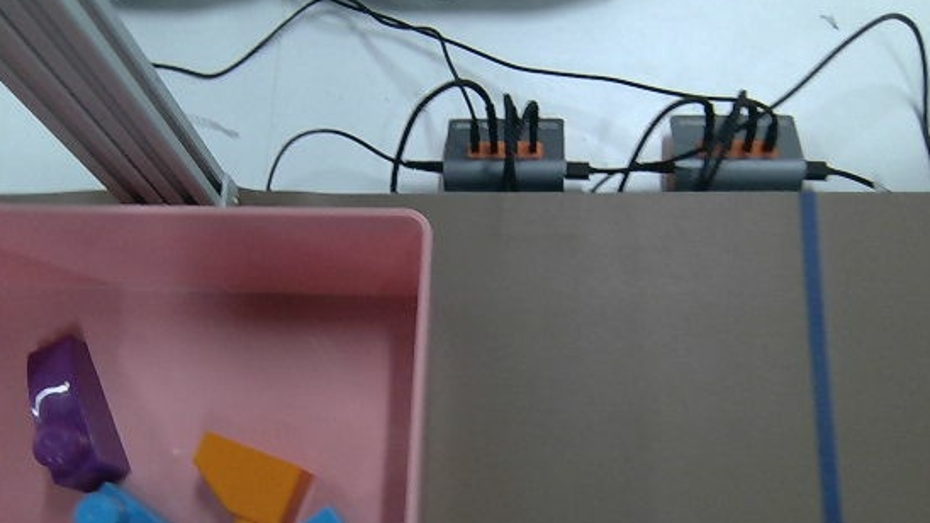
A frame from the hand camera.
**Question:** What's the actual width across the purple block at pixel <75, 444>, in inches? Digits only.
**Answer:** 1.7

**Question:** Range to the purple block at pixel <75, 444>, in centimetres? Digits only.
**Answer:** 44.3

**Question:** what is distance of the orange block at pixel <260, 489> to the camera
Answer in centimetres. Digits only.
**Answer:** 44.6

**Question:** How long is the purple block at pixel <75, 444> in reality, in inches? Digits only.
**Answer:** 3.8

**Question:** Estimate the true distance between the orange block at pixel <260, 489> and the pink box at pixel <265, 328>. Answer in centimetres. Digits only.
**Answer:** 11.3

